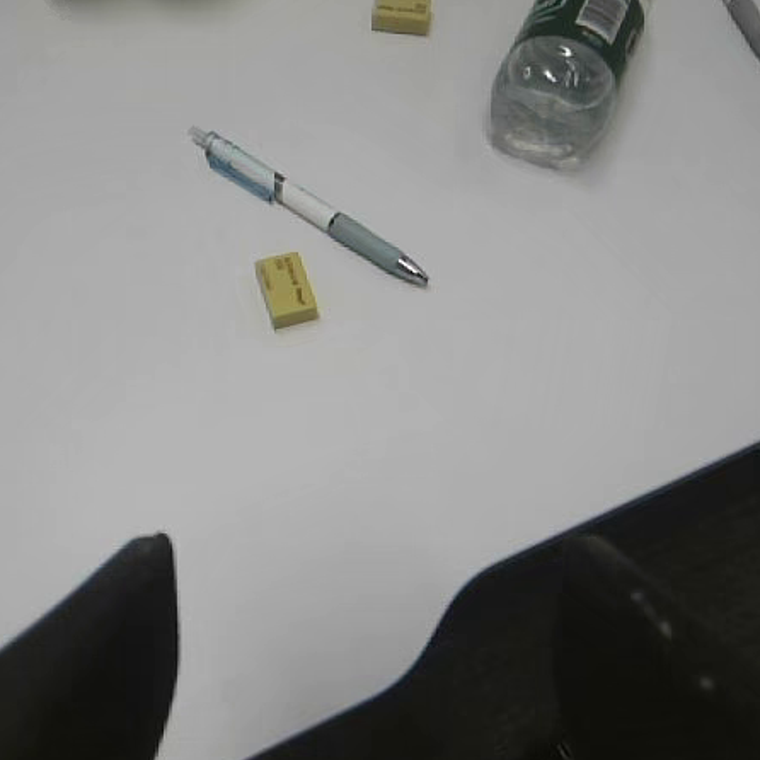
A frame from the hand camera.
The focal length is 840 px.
What is the true length of the small yellow eraser at pixel (282, 275), not its size in pixels? Tell me briefly.
Answer:
Around 3.4 cm, longest side.
Give me the range from the camera to the bottle. Answer in a sentence.
Answer:
It's roughly 39.5 cm from the lens.
The small yellow eraser at pixel (282, 275) width? Tell me briefly.
Answer:
About 2.0 cm.
